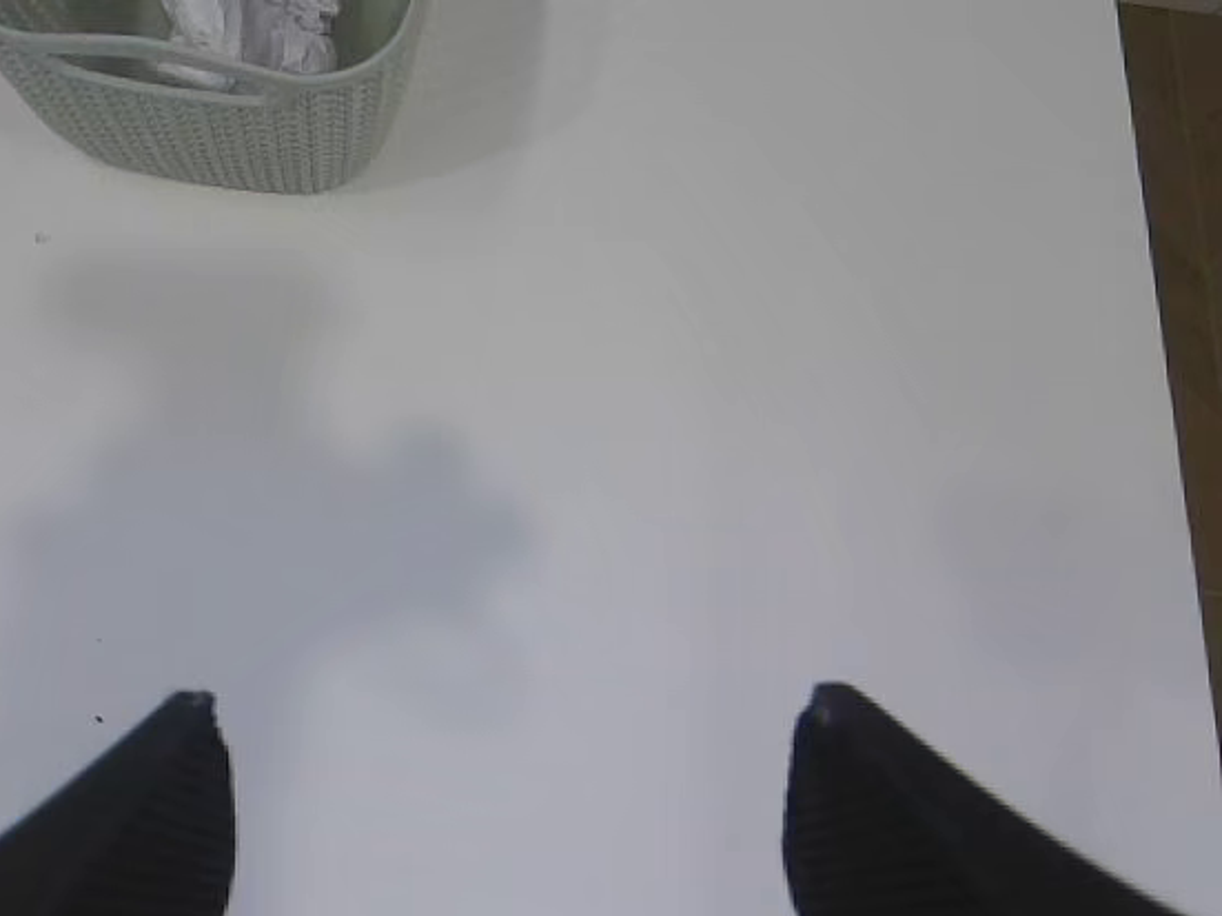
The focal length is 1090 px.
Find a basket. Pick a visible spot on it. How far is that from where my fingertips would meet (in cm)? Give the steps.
Where the fingertips would meet: pixel (505, 719), depth ~ 12.1 cm
Basket: pixel (202, 112), depth ~ 35.7 cm
Ahead = object depth - fingertip depth = 35.7 - 12.1 = 23.6 cm
Right of the fingertips ~ -10.1 cm
Down from the fingertips ~ -14.9 cm
Total distance = sqrt(ahead**2 + right**2 + down**2) = sqrt(23.6**2 + (-10.1)**2 + (-14.9)**2) = 29.7 cm
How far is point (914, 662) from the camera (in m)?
0.403
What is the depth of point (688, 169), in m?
0.451
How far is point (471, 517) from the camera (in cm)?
39.9
